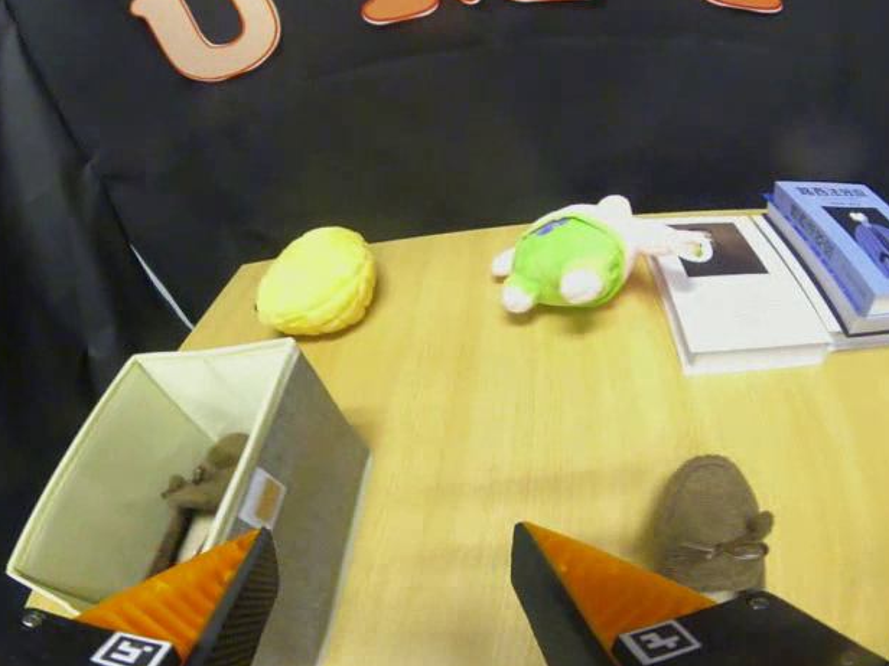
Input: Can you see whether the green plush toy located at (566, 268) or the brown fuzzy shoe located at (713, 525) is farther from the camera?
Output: the green plush toy
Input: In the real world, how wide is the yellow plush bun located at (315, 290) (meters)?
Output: approximately 0.143 m
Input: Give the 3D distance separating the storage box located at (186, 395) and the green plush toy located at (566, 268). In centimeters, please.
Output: approximately 38.2 cm
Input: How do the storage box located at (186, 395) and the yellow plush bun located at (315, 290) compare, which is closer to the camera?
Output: the storage box
